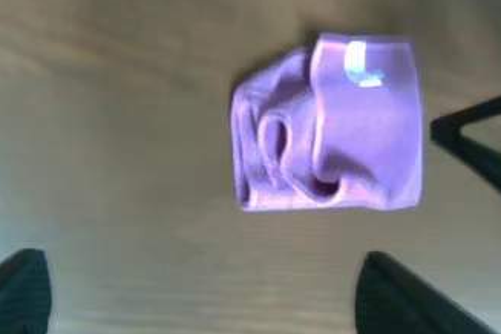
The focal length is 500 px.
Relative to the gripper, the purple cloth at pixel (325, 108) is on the right.
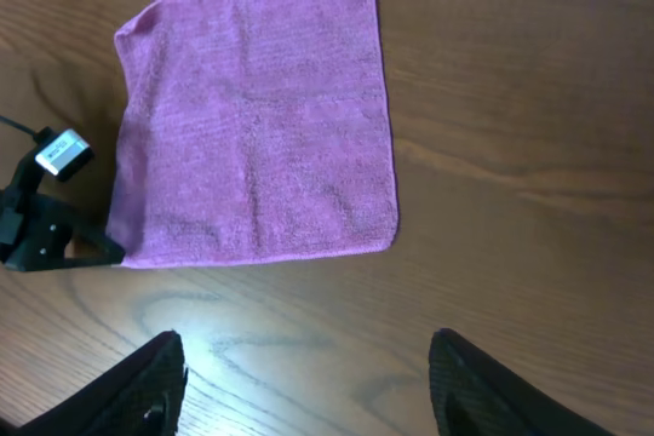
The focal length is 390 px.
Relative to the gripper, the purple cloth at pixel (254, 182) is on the left.
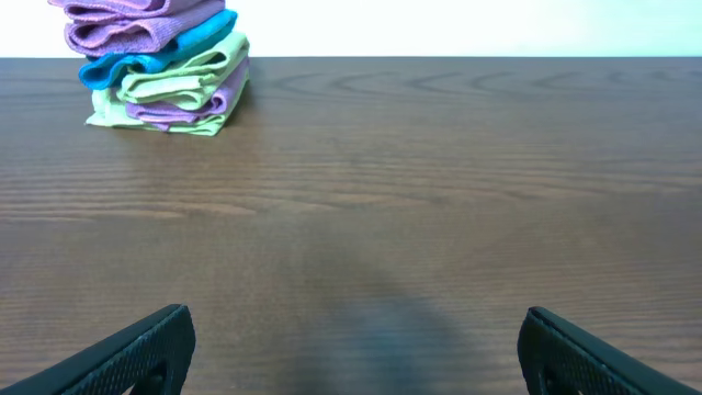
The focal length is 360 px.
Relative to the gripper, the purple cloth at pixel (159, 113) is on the left.
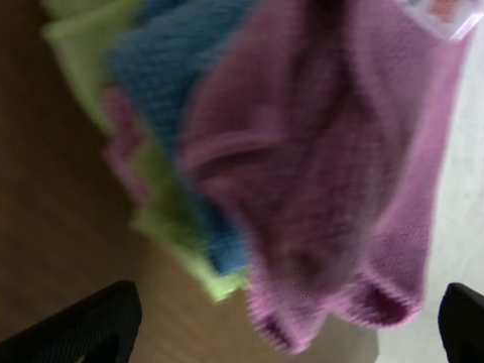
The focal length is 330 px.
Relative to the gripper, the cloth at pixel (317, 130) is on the right.
